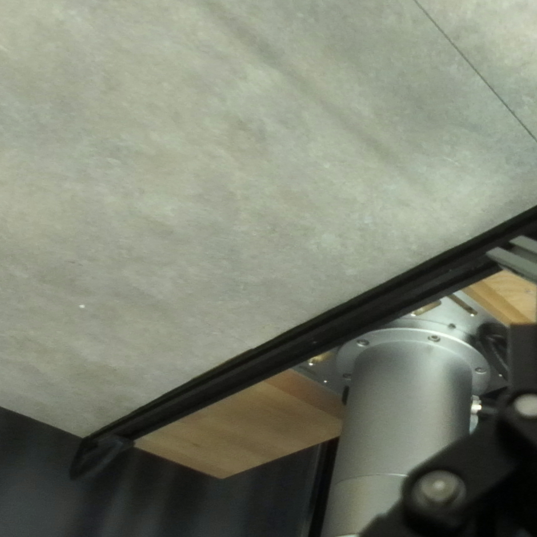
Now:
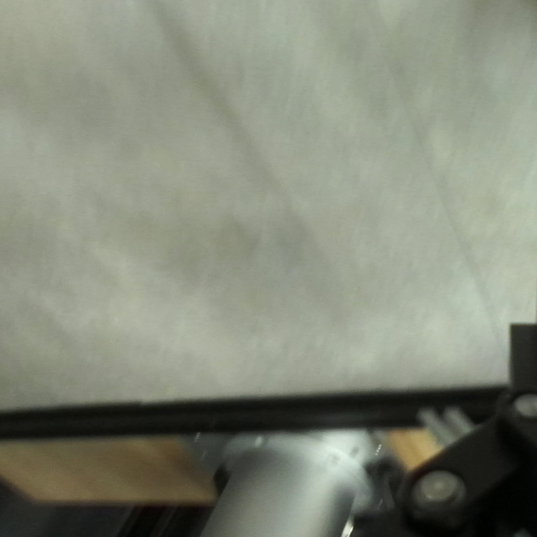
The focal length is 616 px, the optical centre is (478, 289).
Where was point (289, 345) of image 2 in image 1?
[344, 233]
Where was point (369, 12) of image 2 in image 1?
out of view
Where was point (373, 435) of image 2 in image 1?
[460, 303]
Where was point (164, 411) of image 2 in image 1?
[271, 347]
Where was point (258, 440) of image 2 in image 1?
[360, 344]
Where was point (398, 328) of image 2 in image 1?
[432, 170]
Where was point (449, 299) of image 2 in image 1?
[465, 112]
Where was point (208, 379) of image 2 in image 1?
[293, 300]
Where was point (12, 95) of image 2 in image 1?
out of view
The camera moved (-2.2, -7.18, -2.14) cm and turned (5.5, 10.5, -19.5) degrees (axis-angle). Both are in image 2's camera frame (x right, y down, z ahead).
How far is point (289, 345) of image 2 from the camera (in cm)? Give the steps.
Match in image 1: (344, 233)
Lens distortion: small
Corrected for the turn = (344, 233) rotated by (-5.5, -10.5, 19.5) degrees = (241, 227)
Parallax in y = 227 - 345 = -118 px
Pixels from centre = 227 - 289 = -62 px
Depth = (focal length · move down - pixels from centre · move ahead) / parallax = (616 · (-7.18) - (-62) · (-2.14)) / (-118) = (-4422.88 - 132.68) / (-118) = -4555.56 / (-118) = 38.6 cm
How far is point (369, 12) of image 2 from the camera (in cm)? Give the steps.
Match in image 1: out of view, so can't triangulate
Depth ≈ 23.7 cm
